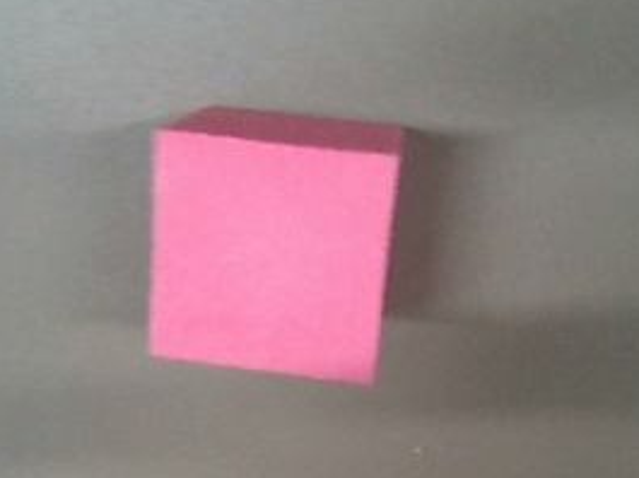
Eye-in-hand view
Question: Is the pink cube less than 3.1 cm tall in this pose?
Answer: no

